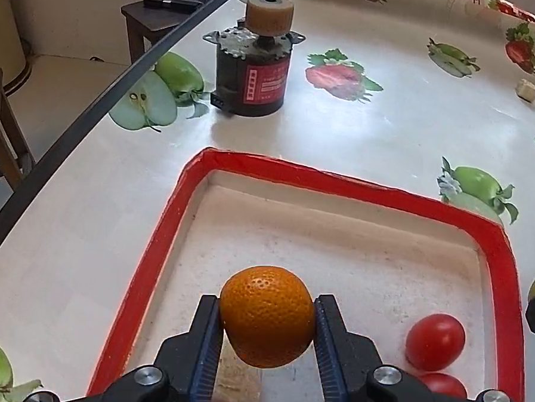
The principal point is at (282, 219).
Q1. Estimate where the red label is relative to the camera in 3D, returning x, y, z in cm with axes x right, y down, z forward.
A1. [0.0, -9.5, 26.0]

